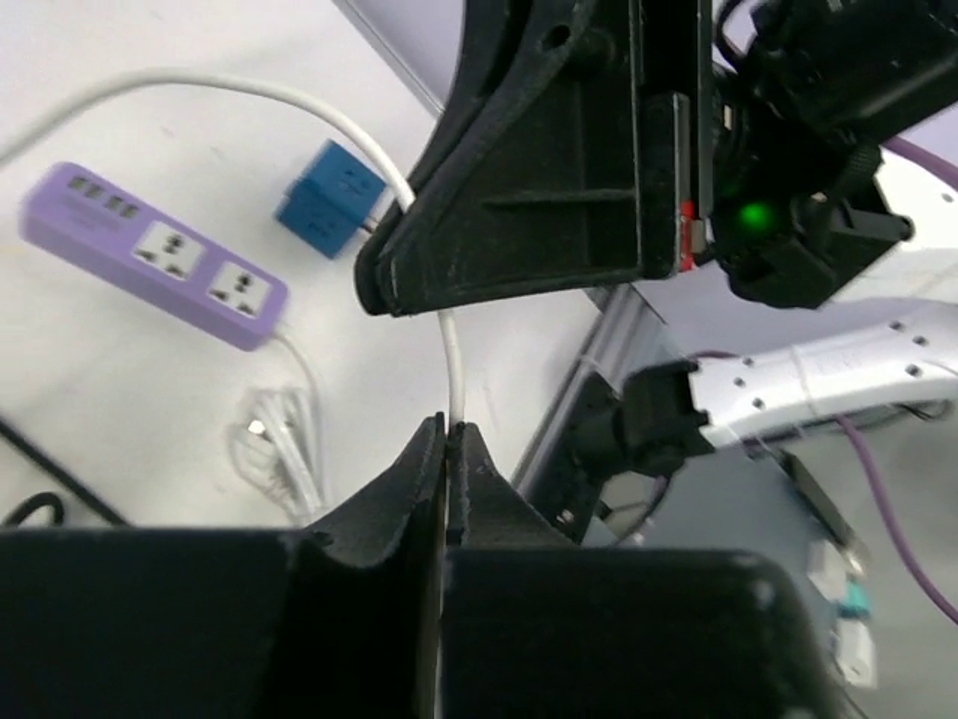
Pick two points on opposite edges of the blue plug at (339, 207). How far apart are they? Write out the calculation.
True span: about 5.8 cm
Opposite edges: (301, 176), (363, 226)
Span in the image = sqrt((363 - 301)^2 + (226 - 176)^2) = 80 px
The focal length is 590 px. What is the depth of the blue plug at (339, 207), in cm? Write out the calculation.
Distance from the camera = focal length * true span / span in the image = 590 * 5.8 / 80 = 42.8 cm
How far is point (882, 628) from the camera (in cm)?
110.6
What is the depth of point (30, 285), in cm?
35.1
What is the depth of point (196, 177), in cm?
44.9
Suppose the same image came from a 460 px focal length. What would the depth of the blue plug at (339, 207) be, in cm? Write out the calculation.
Distance from the camera = focal length * true span / span in the image = 460 * 5.8 / 80 = 33.4 cm
